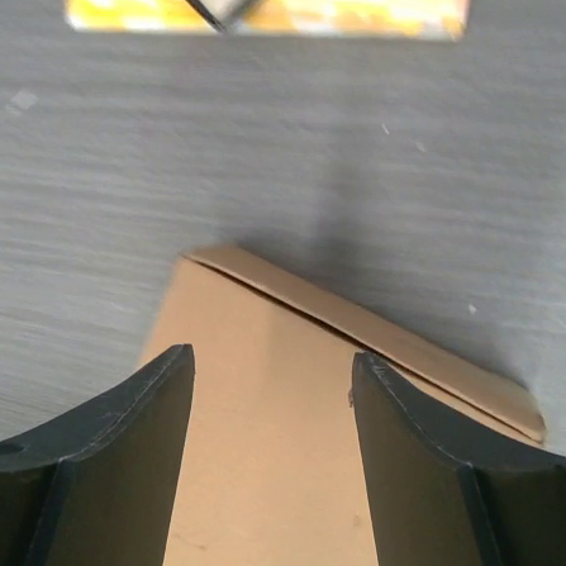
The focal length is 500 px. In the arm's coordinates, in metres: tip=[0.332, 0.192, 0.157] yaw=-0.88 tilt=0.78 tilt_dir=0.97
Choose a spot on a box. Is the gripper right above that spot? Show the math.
Box: at (270, 524)
Going straight down, the gripper lands at: (322, 318)
Gap right in the picture: about -0.025 m
Gap up in the picture: about -0.107 m
Picture right, in the arm's axes = (cos(yaw), sin(yaw)) = (cos(-0.88), sin(-0.88)) = (0.637, -0.771)
Picture up, in the arm's axes = (-sin(yaw), cos(yaw)) = (0.771, 0.637)
Move = gap right * picture right + gap up * picture up = -0.025 * (0.637, -0.771) + (-0.107) * (0.771, 0.637) = (-0.098, -0.049) m
New position = tip + move = (0.332, 0.192) + (-0.098, -0.049) = (0.234, 0.143) m
Distance to move = sqrt((-0.098)^2 + (-0.049)^2) = 0.110 m
Lined up (within 0.02 m)? 0.110 >= 0.02, so no
